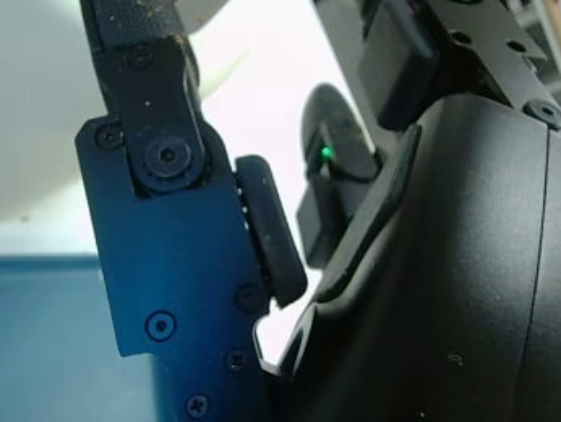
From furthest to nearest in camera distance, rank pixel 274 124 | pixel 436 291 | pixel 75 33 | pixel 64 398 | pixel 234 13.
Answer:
pixel 274 124 > pixel 64 398 > pixel 234 13 > pixel 75 33 > pixel 436 291

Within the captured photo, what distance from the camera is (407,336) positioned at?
6.0 cm

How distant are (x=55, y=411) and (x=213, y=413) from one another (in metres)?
0.21

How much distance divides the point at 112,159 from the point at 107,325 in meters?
0.22

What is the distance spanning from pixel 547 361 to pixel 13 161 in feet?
0.65

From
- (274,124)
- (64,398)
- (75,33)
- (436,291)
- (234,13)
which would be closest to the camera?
(436,291)

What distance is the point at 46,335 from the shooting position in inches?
9.88

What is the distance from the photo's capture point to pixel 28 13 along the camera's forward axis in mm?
142

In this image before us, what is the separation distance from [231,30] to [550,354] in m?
0.15

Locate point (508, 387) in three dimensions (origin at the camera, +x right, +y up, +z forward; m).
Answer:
(0.028, -0.022, 0.059)

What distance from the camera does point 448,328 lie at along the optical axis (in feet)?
0.20

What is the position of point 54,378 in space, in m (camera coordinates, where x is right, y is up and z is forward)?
(-0.113, -0.084, 0.248)

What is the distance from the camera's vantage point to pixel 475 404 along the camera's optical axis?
0.191 feet

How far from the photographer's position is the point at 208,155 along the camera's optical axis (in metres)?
0.08

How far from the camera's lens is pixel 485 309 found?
6.1 cm

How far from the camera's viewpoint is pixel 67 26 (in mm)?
144

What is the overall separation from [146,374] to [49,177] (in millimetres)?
135

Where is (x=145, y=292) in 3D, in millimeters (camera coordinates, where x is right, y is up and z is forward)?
(-20, -12, 73)

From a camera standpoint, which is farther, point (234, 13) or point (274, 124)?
point (274, 124)

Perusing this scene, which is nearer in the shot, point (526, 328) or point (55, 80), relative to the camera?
point (526, 328)

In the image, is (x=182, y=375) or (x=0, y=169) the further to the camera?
(x=0, y=169)

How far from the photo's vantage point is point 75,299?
267 mm

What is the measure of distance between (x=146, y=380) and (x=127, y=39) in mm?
244
